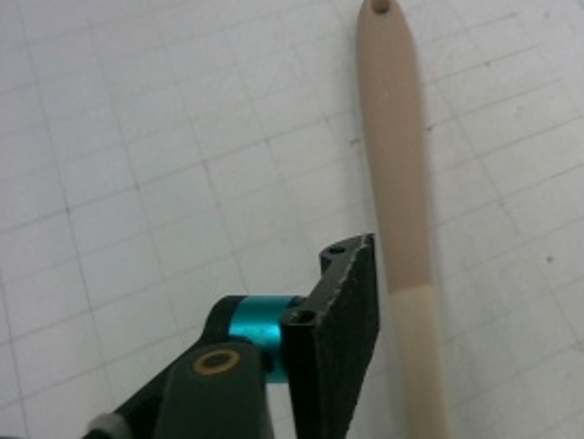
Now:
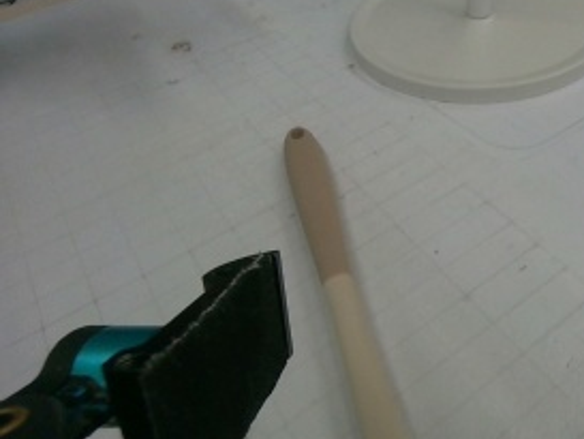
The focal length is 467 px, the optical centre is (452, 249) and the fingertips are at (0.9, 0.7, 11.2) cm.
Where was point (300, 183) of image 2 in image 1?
[375, 95]
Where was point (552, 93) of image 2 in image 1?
out of view
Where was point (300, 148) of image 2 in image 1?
[384, 34]
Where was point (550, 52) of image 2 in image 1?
out of view
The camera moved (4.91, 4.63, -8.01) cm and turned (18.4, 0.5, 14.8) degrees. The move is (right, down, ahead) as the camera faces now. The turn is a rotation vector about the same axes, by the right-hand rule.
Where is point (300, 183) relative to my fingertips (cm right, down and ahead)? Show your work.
Match in image 1: (375, 95)
Lens distortion: small
With the camera's turn undone = (375, 95) rotated by (-18.4, -0.5, -14.8) degrees = (358, 272)
Parallax in y = 272 − 183 = 89 px
Pixels from centre = 272 − 249 = 23 px
Depth = (focal length × move down − pixels from centre × move ahead) ÷ parallax = (467 × 4.63 − 23 × (-8.01)) ÷ 89 = (2162.21 − (-184.23)) ÷ 89 = 2346.44 ÷ 89 = 26.4 cm
Right of the camera = (x − centre x) × depth ÷ focal length = (300 − 452) × 26.4 ÷ 467 = -8.6 cm
Down from the camera = (y − centre y) × depth ÷ focal length = (183 − 249) × 26.4 ÷ 467 = -3.7 cm
From the fingertips = (right, down, depth) − fingertips = (-8.6, -3.7, 26.4) − (0.9, 0.7, 11.2) = (-9.5, -4.4, 15.2) cm
Between the fingers? no
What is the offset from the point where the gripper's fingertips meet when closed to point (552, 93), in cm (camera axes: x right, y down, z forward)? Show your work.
Match in image 1: out of view, so can't triangulate
Estimated depth ≈ 32.1 cm
Right of the camera = (x − centre x) × depth ÷ focal length = (552 − 452) × 32.1 ÷ 467 = 6.9 cm
Down from the camera = (y − centre y) × depth ÷ focal length = (93 − 249) × 32.1 ÷ 467 = -10.7 cm
From the fingertips = (right, down, depth) − fingertips = (6.9, -10.7, 32.1) − (0.9, 0.7, 11.2) = (6.0, -11.4, 20.9) cm
Between the fingers? no
